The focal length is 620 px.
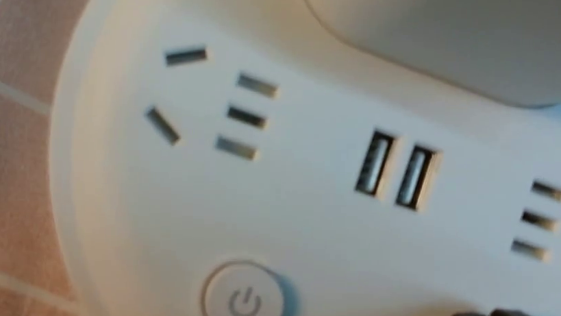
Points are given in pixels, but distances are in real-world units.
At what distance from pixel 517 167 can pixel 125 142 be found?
7.6 cm

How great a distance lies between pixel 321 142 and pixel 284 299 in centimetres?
3.1

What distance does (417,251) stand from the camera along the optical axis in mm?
122

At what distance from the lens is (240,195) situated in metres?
0.116

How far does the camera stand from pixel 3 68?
13.4 cm

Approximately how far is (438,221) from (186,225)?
0.161 feet

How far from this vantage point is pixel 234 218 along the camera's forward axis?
11.5 cm

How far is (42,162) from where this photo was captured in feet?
0.447

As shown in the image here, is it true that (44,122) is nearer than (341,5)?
No

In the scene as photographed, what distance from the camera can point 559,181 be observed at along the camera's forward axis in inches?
5.00

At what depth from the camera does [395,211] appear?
12.1 centimetres

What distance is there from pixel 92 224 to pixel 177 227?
0.016 metres

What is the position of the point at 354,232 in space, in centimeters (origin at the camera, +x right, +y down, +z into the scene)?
(1.4, 1.4, 11.9)

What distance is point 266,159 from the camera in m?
0.116

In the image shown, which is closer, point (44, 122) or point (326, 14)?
point (326, 14)

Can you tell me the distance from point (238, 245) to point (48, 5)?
6.8cm

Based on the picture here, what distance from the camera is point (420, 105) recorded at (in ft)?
0.400

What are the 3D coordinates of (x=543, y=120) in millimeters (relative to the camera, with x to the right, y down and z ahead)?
(52, -7, 126)

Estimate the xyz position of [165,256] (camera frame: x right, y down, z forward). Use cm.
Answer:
(-2.1, 1.8, 11.4)

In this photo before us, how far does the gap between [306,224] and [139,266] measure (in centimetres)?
3.2
